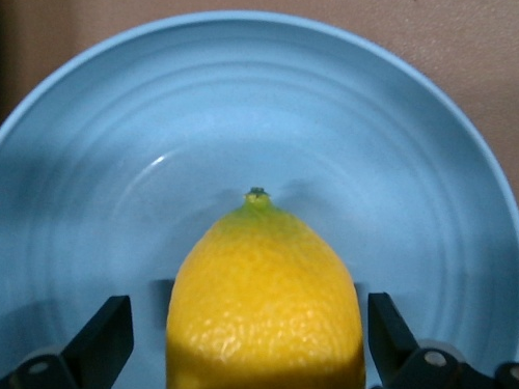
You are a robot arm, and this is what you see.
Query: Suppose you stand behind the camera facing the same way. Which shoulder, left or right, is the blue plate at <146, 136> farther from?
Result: right
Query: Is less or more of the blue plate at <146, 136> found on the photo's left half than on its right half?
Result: more
